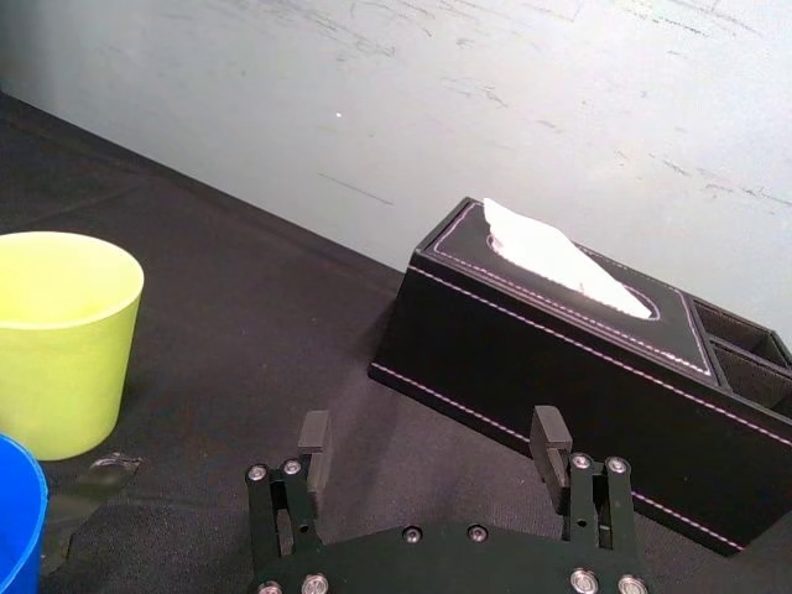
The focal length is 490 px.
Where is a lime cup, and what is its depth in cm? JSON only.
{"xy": [61, 340], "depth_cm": 16.8}
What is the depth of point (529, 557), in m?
0.115
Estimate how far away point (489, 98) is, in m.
0.591
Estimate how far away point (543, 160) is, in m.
0.600
